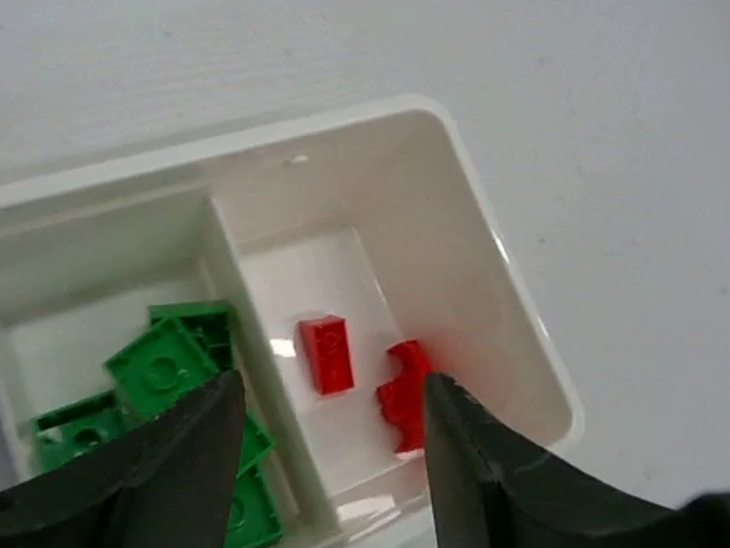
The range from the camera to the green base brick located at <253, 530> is 9.5 inches.
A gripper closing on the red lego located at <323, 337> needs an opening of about 0.7 inches.
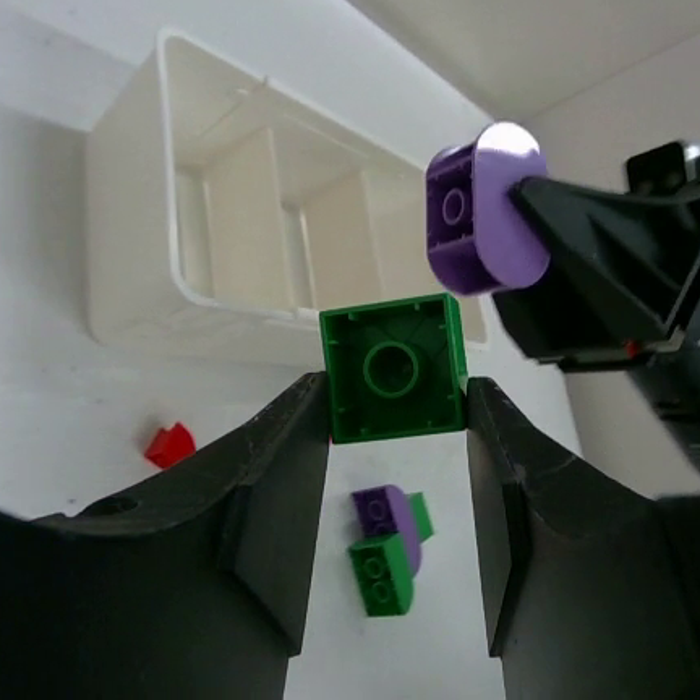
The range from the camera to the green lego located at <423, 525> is 17.5 inches.
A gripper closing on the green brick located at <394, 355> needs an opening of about 1.2 inches.
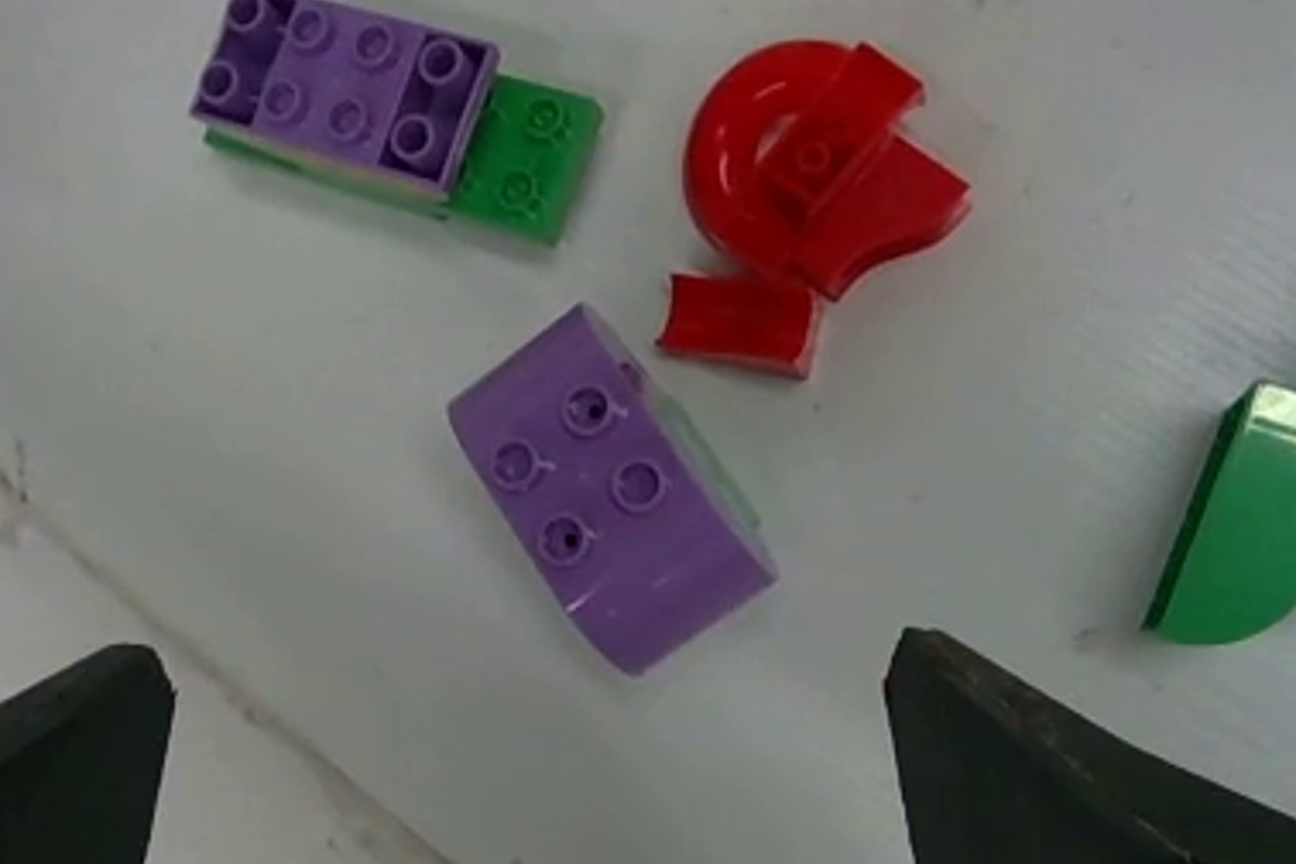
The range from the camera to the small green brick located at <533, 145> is 11.2 inches.
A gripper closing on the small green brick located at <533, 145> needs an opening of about 1.0 inches.
